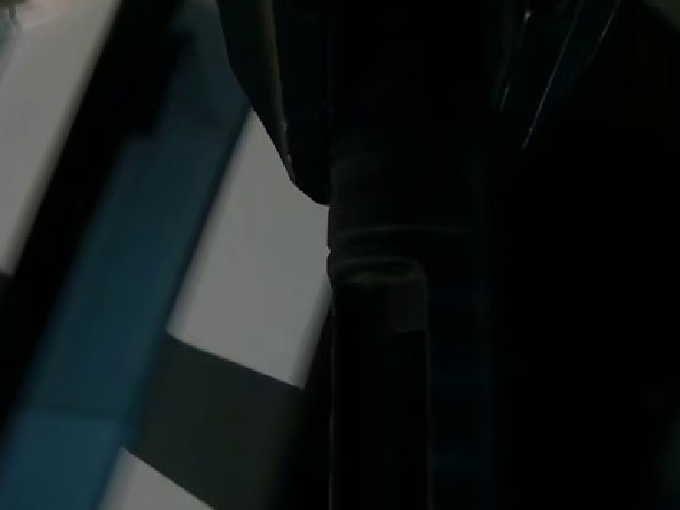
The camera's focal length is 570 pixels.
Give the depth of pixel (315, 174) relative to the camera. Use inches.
3.3 inches
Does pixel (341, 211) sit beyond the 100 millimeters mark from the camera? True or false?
False
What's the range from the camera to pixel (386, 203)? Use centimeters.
6.9 centimeters
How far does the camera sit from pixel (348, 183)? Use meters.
0.072 meters
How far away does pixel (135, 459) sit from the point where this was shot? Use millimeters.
728 millimeters
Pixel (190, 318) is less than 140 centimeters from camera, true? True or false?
True
